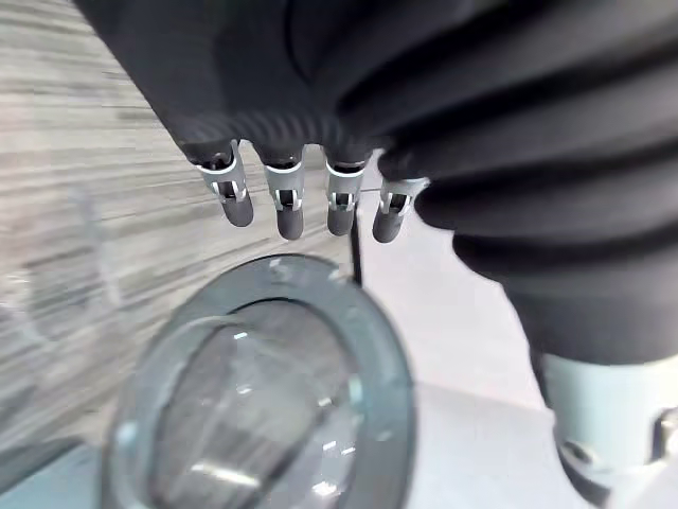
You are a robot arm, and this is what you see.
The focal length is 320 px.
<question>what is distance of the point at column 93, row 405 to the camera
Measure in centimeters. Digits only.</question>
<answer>62.6</answer>
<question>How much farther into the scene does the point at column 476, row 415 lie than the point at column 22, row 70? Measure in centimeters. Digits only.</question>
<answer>72.1</answer>
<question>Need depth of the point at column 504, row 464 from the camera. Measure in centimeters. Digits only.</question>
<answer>102.4</answer>
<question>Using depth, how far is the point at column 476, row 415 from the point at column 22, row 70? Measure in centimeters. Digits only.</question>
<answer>151.0</answer>
